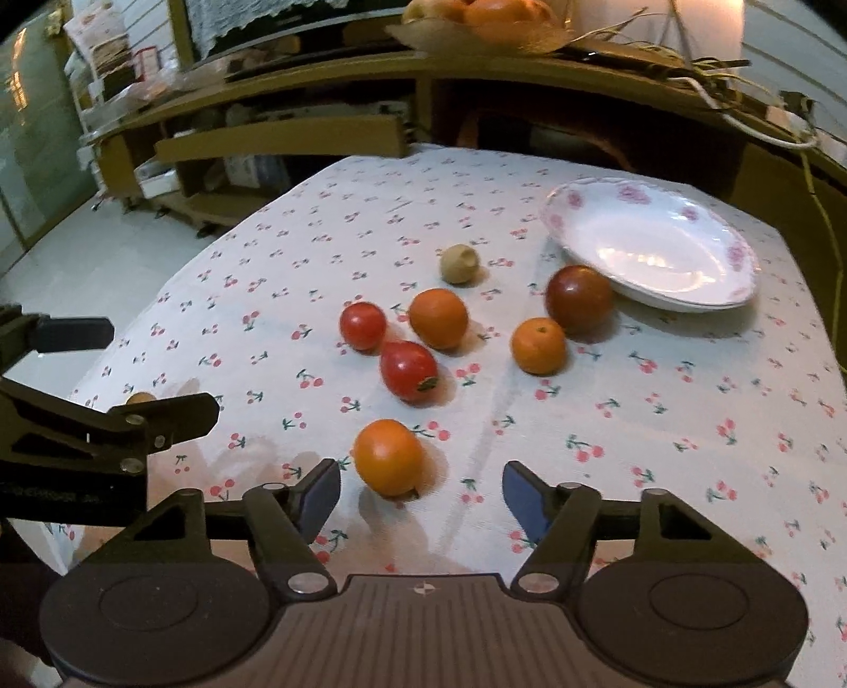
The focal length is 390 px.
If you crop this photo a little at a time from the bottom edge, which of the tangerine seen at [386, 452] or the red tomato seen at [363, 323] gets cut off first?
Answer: the tangerine
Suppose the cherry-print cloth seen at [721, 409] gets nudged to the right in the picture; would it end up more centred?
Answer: no
